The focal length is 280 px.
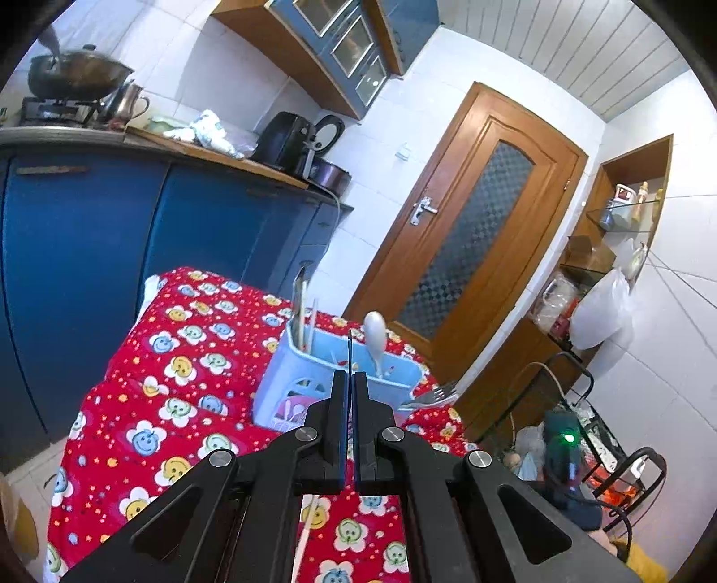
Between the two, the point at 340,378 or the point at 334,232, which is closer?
the point at 340,378

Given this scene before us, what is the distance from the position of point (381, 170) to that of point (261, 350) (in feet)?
4.72

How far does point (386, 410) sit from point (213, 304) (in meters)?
0.41

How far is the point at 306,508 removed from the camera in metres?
0.21

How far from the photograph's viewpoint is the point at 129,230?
1.418 feet

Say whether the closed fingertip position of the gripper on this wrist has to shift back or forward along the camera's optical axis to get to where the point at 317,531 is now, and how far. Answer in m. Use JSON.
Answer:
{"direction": "forward", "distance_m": 0.062}

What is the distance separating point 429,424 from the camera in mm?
445

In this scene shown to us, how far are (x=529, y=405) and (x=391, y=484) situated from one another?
102.8 centimetres

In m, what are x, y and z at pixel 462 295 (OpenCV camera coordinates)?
(0.640, -0.070, 1.528)

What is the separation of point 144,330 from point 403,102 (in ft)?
5.79

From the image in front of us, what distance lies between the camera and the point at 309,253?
1471 mm

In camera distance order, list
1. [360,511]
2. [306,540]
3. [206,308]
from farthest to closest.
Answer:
[206,308] → [360,511] → [306,540]

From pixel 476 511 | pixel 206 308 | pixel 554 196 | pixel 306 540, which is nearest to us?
pixel 476 511

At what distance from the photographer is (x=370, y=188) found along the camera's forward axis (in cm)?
153.9

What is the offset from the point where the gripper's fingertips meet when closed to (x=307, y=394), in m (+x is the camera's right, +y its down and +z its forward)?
(-0.045, 0.053, 0.137)

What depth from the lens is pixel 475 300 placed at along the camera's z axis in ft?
4.97

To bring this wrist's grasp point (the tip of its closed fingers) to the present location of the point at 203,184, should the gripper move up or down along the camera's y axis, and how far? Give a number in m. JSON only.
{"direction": "up", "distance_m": 0.337}

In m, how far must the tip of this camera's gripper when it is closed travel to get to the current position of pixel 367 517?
0.21

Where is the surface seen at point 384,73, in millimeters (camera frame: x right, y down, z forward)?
(192, -1402, 1218)

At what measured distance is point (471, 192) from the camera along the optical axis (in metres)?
1.36

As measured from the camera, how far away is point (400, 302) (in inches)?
63.60

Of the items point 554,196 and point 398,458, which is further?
point 554,196

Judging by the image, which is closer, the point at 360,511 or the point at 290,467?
the point at 290,467

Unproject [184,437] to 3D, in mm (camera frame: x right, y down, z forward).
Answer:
(-162, 125, 210)

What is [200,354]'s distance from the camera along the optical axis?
312mm

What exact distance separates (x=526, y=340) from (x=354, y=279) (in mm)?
1059

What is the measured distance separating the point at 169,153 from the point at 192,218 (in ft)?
0.71
